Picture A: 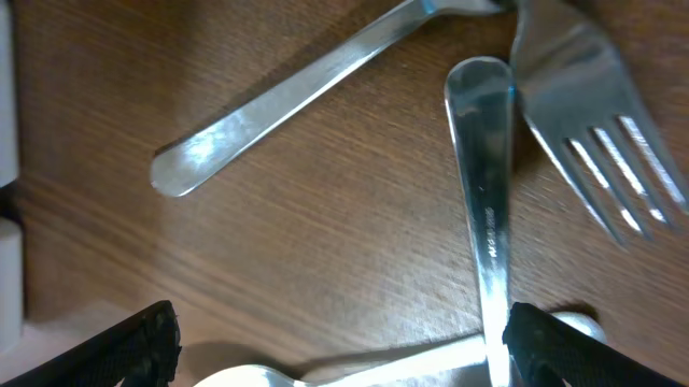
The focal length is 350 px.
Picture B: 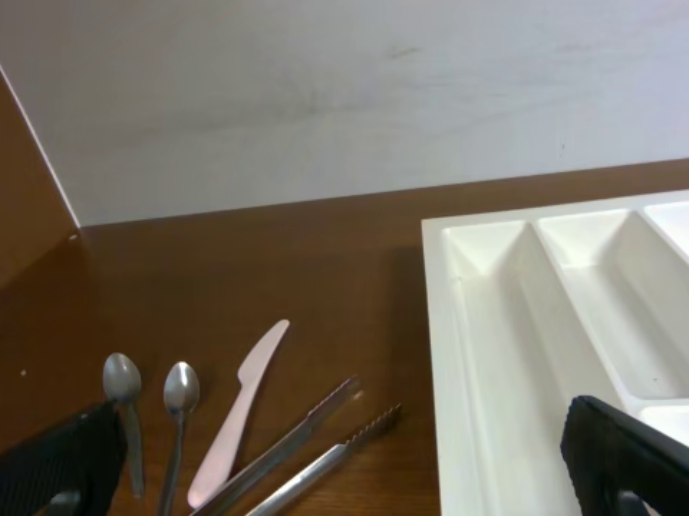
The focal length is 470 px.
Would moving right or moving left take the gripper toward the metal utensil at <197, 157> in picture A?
left

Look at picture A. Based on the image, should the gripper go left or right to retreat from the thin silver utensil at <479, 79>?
left

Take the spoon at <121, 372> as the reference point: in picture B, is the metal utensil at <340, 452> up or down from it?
down

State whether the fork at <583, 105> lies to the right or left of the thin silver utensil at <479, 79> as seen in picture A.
right

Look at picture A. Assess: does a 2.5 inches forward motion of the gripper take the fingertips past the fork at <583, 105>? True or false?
true

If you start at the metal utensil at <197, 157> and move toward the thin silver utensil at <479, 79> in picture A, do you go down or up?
up

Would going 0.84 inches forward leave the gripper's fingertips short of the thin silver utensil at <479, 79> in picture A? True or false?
true

